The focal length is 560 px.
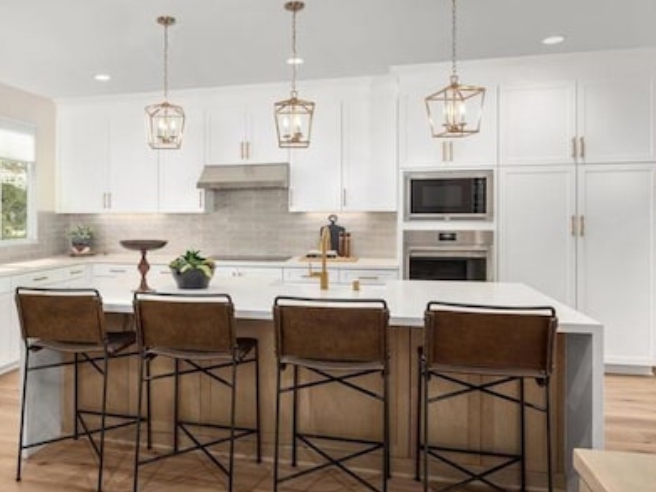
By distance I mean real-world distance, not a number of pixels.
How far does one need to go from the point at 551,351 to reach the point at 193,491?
171 centimetres

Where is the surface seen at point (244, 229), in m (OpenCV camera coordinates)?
(-0.91, -0.18, 5.93)

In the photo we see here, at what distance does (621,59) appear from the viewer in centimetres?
474

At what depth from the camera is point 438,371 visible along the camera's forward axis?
2.44 meters

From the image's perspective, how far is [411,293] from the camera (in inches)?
128

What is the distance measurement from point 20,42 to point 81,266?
7.67ft

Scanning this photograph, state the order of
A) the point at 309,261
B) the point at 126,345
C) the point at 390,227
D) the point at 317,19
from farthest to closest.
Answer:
the point at 390,227
the point at 309,261
the point at 317,19
the point at 126,345

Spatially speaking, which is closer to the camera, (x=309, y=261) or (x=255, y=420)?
(x=255, y=420)

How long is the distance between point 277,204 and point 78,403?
3.18m

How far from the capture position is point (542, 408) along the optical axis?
2.78m

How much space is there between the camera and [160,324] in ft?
8.21

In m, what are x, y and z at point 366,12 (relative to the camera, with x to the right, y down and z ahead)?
(0.23, -1.47, 3.53)

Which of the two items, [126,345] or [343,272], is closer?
[126,345]

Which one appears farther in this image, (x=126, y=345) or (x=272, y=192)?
(x=272, y=192)

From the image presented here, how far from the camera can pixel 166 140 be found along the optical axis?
3.26 metres

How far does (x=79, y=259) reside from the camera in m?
5.47

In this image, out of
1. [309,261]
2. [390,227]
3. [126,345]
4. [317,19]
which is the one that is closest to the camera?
[126,345]

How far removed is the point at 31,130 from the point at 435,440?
484cm

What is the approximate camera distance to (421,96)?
16.4ft

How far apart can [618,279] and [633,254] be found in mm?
232

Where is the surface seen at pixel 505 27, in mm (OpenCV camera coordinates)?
(1190, -1489, 3957)

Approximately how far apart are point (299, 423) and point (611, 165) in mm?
3464

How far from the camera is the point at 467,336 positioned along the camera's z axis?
2369 millimetres
